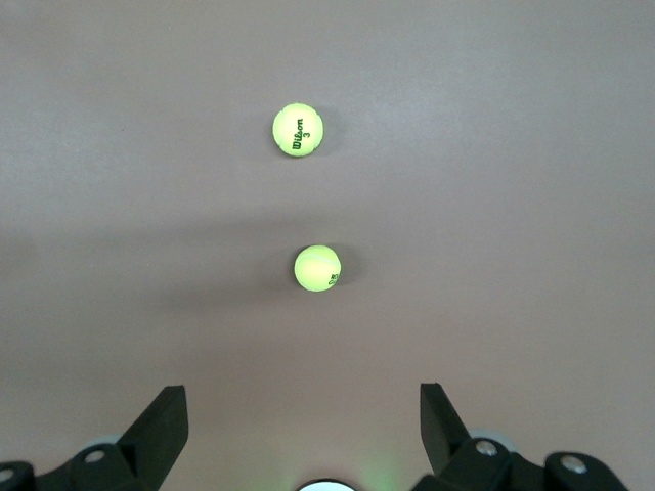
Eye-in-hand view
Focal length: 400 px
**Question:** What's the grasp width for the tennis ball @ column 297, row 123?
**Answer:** About 6.6 cm.

